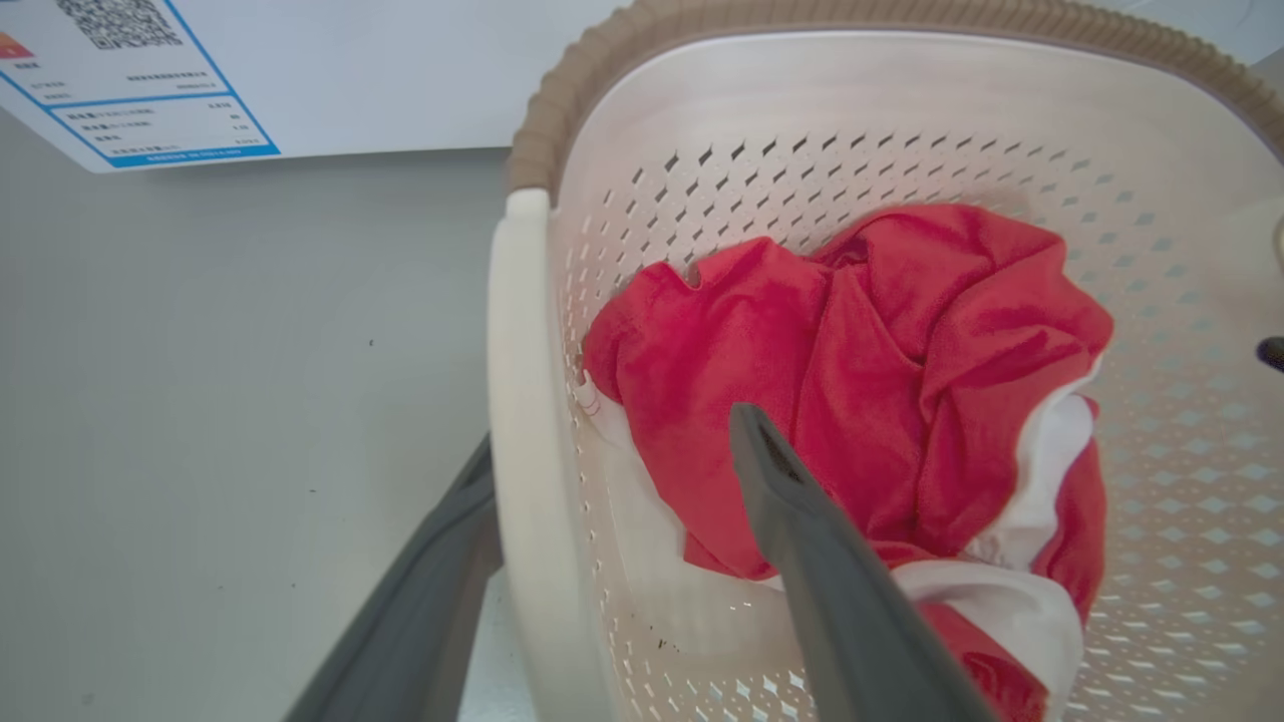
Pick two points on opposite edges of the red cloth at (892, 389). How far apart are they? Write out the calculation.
Physical size ≈ 18.2 cm
Edges: (637, 446), (1105, 343)
Size in the image = √((1105 - 637)² + (446 - 343)²) = 479 px
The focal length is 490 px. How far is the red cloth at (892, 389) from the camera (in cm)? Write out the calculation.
Distance = focal length · physical size / size in the image = 490 · 18.2 / 479 = 18.6 cm
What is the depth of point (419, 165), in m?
0.246
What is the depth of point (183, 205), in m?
0.224
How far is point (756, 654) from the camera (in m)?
0.195
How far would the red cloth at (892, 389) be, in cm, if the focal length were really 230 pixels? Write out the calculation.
Distance = focal length · physical size / size in the image = 230 · 18.2 / 479 = 8.7 cm
